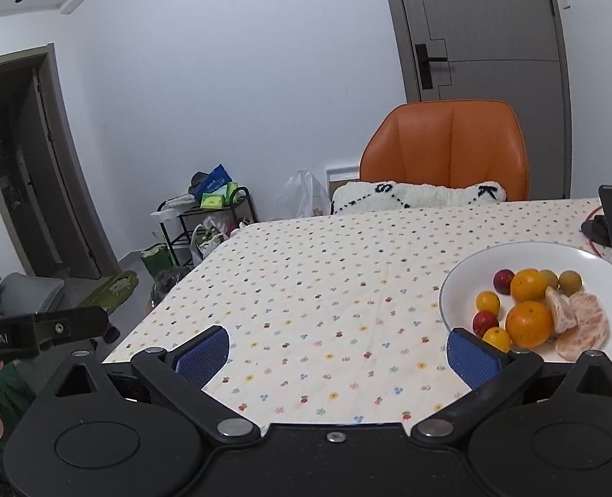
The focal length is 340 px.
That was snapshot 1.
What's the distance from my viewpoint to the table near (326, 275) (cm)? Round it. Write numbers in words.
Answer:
forty-five centimetres
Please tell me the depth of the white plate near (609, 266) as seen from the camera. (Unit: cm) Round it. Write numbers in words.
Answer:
twenty-four centimetres
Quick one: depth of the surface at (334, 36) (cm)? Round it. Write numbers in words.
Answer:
one hundred forty-nine centimetres
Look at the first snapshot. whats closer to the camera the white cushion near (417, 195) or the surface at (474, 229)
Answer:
the surface at (474, 229)
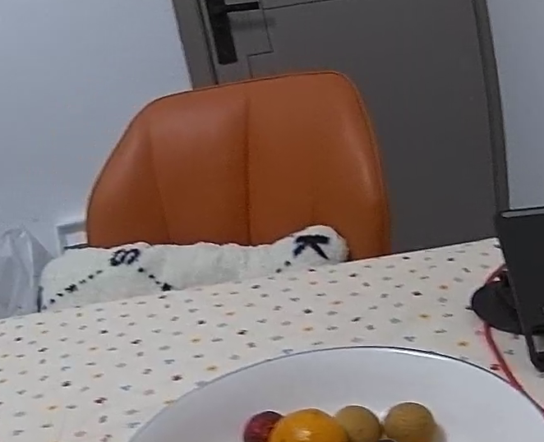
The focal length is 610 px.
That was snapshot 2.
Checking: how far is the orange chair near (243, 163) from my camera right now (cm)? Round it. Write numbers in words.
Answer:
eighty-nine centimetres
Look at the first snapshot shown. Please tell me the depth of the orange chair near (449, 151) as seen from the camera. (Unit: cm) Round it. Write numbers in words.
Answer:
eighty-two centimetres
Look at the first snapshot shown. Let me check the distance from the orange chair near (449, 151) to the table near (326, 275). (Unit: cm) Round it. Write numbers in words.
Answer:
fifty-nine centimetres
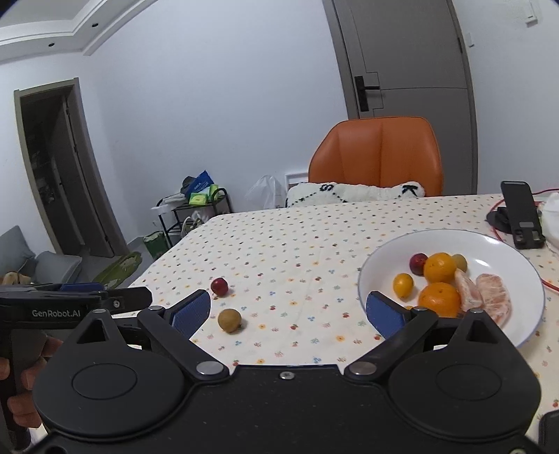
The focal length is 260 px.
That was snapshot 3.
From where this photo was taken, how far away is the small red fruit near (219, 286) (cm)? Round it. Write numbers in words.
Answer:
thirty-three centimetres
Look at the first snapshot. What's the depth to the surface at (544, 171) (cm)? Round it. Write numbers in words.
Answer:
one hundred forty-five centimetres
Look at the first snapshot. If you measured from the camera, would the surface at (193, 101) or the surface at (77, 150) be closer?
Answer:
the surface at (193, 101)
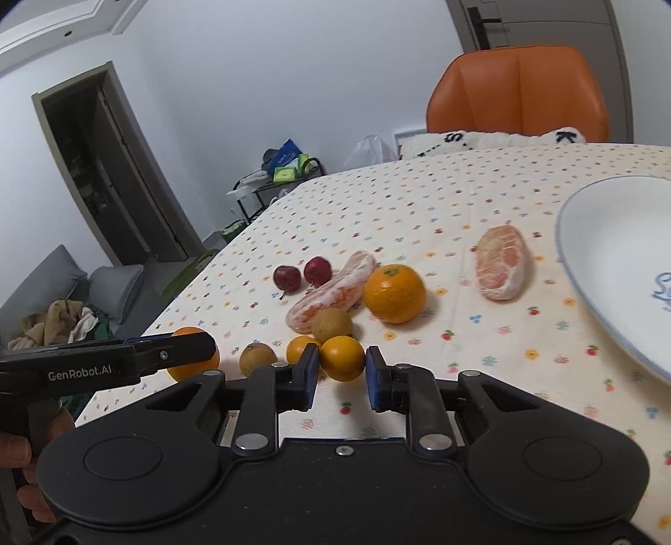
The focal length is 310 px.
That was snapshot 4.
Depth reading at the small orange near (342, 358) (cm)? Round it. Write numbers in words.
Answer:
thirteen centimetres
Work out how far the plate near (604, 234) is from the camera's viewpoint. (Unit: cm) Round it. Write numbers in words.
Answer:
sixteen centimetres
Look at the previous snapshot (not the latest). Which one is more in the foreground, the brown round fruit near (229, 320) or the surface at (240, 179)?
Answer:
the brown round fruit near (229, 320)
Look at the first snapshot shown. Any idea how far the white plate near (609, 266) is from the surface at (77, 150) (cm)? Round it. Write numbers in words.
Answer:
two hundred ninety-eight centimetres
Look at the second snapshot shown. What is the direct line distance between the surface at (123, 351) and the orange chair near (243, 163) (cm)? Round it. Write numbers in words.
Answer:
forty-seven centimetres
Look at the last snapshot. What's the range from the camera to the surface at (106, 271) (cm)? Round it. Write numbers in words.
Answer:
one hundred forty-four centimetres
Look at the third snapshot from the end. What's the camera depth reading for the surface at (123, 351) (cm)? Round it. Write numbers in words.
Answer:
forty-seven centimetres
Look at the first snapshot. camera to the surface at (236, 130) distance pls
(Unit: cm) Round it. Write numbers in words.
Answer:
one hundred ninety centimetres
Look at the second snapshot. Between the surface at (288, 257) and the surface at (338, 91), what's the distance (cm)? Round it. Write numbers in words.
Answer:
twenty-three centimetres
